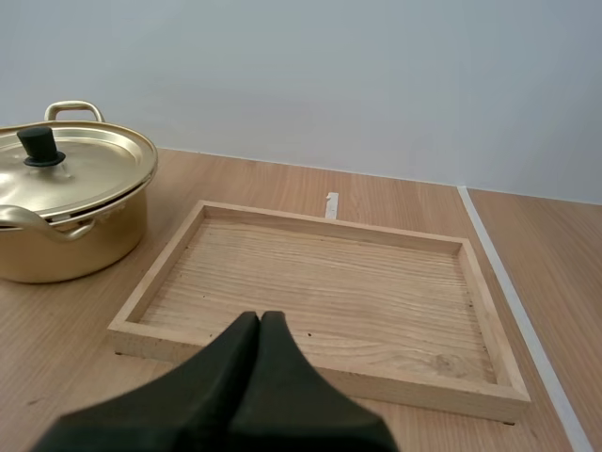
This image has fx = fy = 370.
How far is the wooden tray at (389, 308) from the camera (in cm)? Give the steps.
Physical size ≈ 25.9 cm
Opposite edges: (147, 273), (504, 333)
Size in the image = √((504 - 147)² + (333 - 273)²) = 362 px
Distance from the camera = focal length × physical size / size in the image = 370 × 25.9 / 362 = 26.5 cm
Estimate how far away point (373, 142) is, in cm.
45.4
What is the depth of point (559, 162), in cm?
43.8
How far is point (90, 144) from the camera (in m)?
0.331
